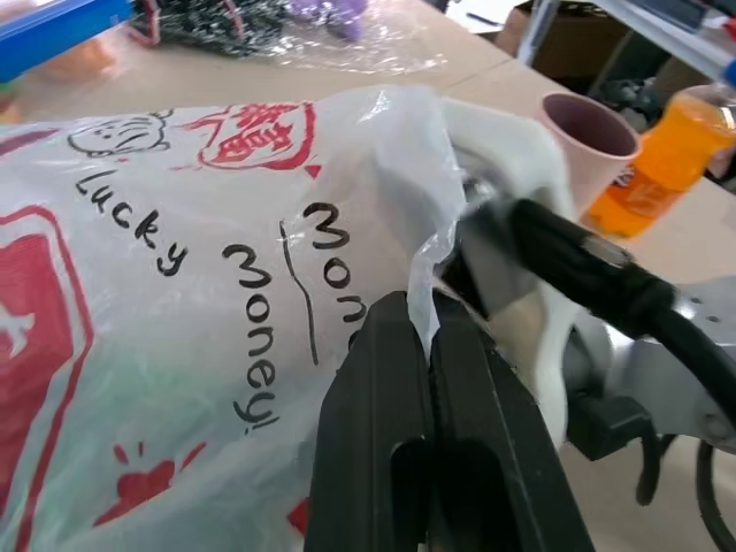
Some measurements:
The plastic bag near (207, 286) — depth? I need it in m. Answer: 0.110 metres.
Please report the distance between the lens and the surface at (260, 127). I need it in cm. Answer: 13.4 centimetres.
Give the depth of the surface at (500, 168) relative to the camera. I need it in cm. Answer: 10.3 centimetres.
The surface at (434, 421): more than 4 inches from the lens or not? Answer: No.
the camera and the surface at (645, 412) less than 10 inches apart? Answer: Yes.
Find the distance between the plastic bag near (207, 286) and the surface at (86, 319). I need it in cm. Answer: 3.3 centimetres.
